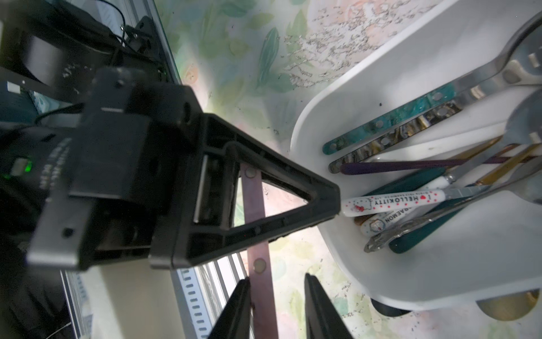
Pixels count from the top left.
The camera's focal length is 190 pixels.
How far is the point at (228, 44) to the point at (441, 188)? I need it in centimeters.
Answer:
28.2
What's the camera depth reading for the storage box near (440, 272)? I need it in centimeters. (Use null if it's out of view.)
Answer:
15.4
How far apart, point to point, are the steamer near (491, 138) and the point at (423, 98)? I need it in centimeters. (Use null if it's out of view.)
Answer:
null
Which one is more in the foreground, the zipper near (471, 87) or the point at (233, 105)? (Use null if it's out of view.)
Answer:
null
